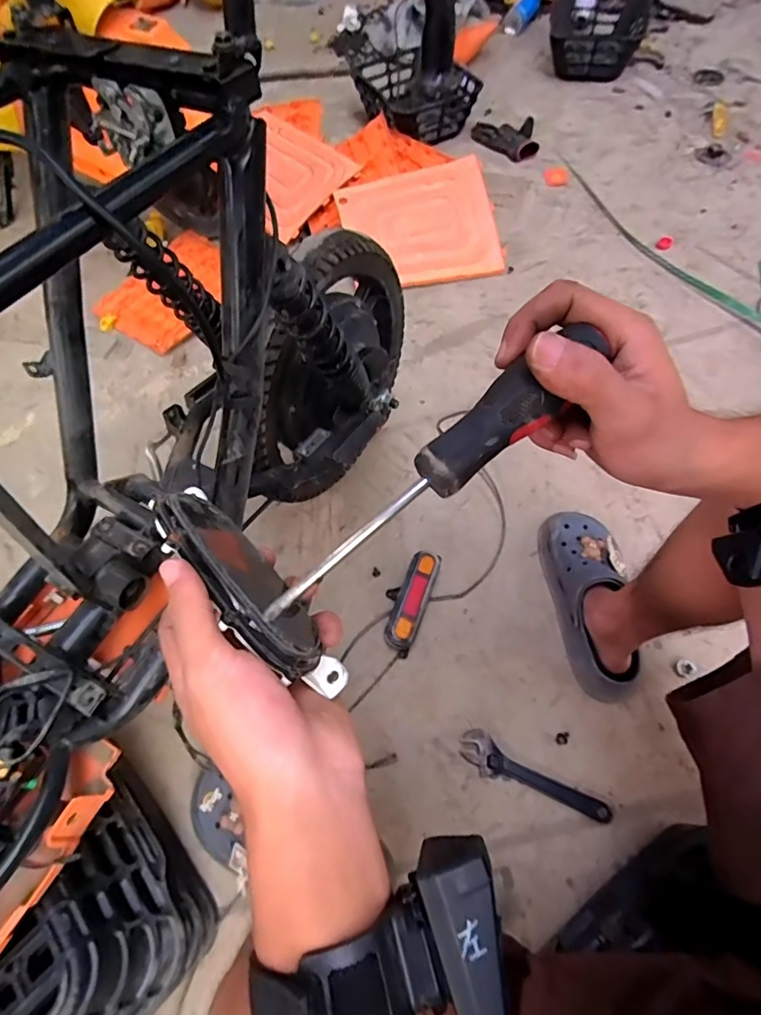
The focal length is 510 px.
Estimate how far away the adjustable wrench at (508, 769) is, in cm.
65.3
